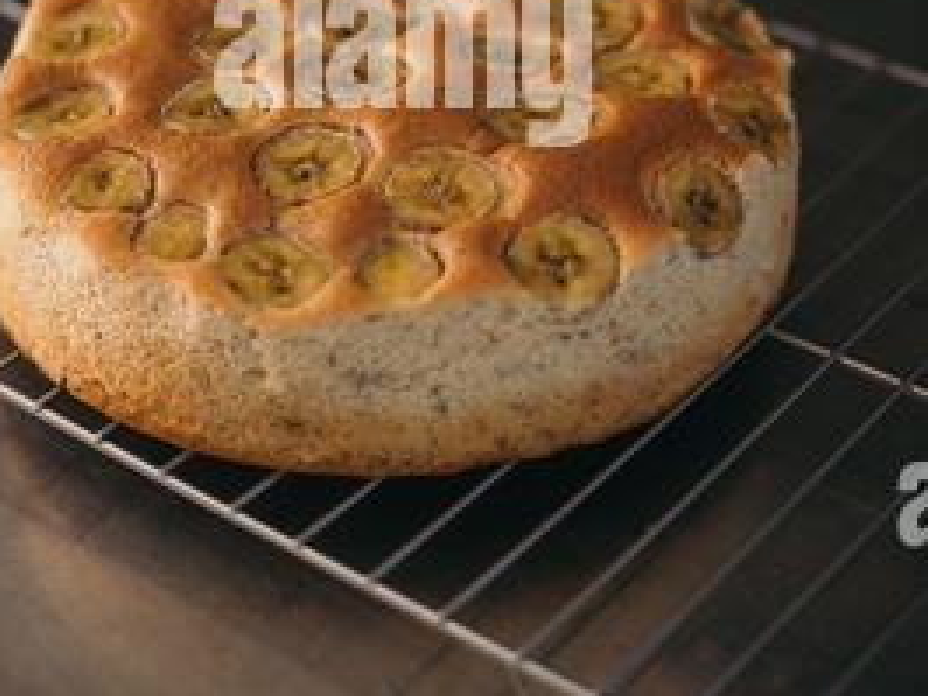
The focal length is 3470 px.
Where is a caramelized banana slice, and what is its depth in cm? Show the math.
Pixel: (565, 260)
Opposite edges: (509, 246), (618, 274)
Size in pixels = √((618 − 509)² + (274 − 246)²) = 113 px
Actual size ≈ 3.0 cm
Distance = focal length × actual size ÷ size in pixels = 3470 × 3.0 ÷ 113 = 92.1 cm
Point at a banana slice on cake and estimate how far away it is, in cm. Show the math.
Pixel: (439, 187)
Opposite edges: (386, 194), (495, 183)
Size in pixels = √((495 − 386)² + (194 − 183)²) = 110 px
Actual size ≈ 3.0 cm
Distance = focal length × actual size ÷ size in pixels = 3470 × 3.0 ÷ 110 = 94.6 cm
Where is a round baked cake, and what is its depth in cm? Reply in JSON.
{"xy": [383, 201], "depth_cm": 93.5}
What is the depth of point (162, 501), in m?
0.94
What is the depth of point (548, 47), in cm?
100.1
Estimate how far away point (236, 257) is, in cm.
92.4
